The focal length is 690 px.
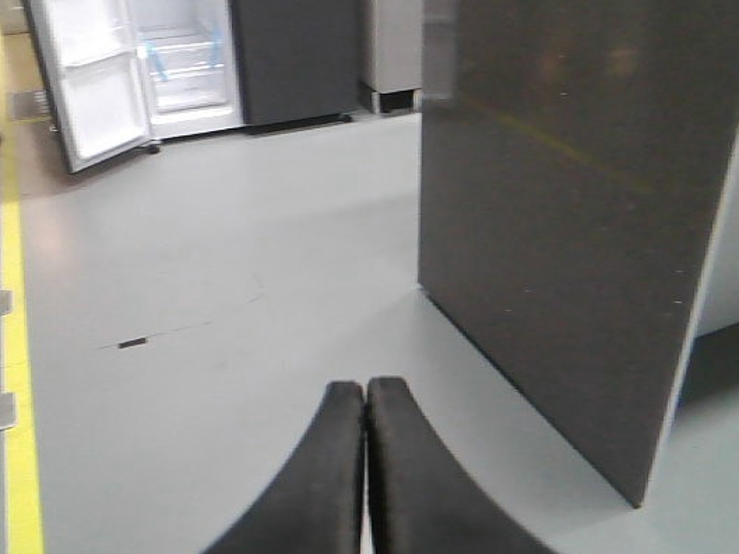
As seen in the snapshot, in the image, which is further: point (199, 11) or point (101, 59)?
point (199, 11)

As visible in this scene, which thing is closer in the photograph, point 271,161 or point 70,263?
point 70,263

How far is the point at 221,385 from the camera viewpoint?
146.6 cm

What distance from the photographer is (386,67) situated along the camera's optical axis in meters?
2.825

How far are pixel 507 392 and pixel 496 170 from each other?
46.3cm

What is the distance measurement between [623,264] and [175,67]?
2.016m

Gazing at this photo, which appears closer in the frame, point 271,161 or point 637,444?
point 637,444

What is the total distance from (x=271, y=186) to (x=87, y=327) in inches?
33.73

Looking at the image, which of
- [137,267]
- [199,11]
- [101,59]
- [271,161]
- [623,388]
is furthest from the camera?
[199,11]

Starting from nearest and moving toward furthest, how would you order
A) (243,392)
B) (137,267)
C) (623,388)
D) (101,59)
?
1. (623,388)
2. (243,392)
3. (137,267)
4. (101,59)

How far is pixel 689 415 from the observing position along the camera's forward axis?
4.559 ft

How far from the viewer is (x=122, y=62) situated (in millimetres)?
2325

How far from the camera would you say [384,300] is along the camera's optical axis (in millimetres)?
1731

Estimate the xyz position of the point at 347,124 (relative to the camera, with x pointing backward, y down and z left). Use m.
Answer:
(-2.795, -0.621, 0.092)

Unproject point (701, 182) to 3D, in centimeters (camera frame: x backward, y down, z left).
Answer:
(-91.4, -12.5, -43.7)

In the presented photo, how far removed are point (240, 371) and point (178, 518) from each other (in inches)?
14.82

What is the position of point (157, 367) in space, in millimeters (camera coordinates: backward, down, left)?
(-1518, 199, 464)

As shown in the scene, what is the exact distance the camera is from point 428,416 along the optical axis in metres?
1.389

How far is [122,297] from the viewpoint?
1755 millimetres

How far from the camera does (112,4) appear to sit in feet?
7.318

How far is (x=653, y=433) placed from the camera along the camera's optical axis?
3.690 ft

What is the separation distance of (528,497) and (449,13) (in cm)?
91.3

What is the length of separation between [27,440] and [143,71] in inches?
59.30
